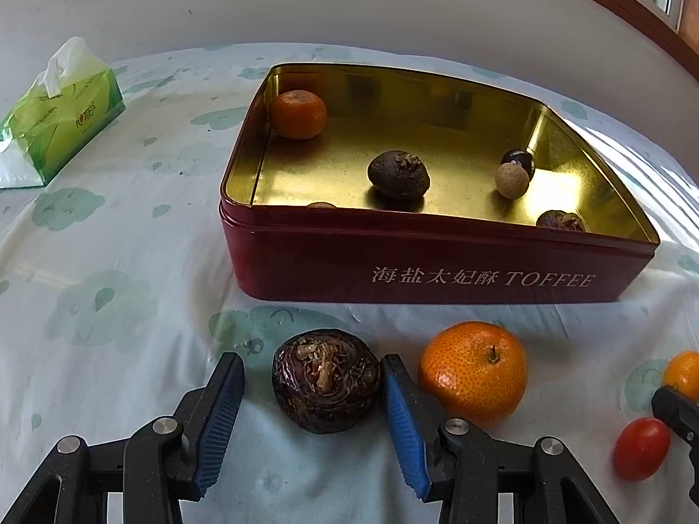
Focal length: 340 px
Query: Suppose the image is a map with north at the bottom. Is the large orange near (473,366) north of the tissue pack?
Result: yes
Query: Leaving out the nearer of the tissue pack and the dark round fruit near (324,373) to the camera, is the tissue pack the one left?
Result: yes
Query: For a person standing opposite the camera and facing it, which side of the tissue pack is the large orange near (473,366) on from their point of view, left or right?
Result: left
Query: Counting sideways only, which of the tissue pack or the dark round fruit near (324,373) sits farther from the right side of the frame?
Result: the tissue pack
Query: If the camera focused exactly on the large orange near (473,366), would the tissue pack be blurred because it lies in front of the focus or behind the focus?
Result: behind the focus
Query: Suppose the dark round fruit near (324,373) was accidentally set down in the large orange near (473,366)'s spot. To return it, should it go right or left in this view?
Result: left
